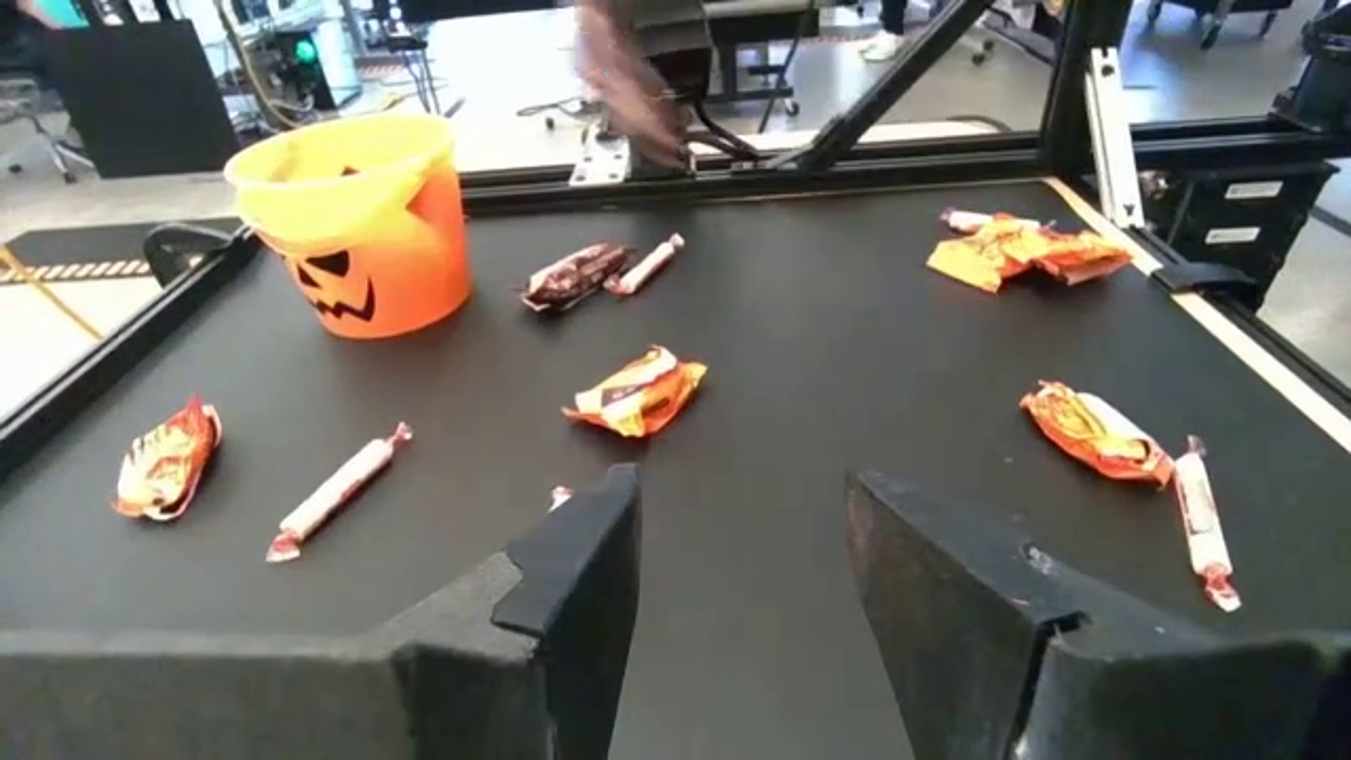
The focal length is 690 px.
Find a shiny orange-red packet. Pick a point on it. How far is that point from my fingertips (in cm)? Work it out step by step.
Where the fingertips would meet: at (744, 505), depth ≈ 11.0 cm
Shiny orange-red packet: at (172, 452), depth ≈ 35.7 cm
Ahead = object depth − fingertip depth = 35.7 − 11.0 = 24.7 cm
Right of the fingertips ≈ -27.8 cm
Down from the fingertips ≈ 1.6 cm
Total distance = √(ahead² + right² + down²) = √(24.7² + (-27.8)² + 1.6²) = 37.2 cm
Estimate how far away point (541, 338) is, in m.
0.46
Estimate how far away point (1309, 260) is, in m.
2.05
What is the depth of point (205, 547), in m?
0.33
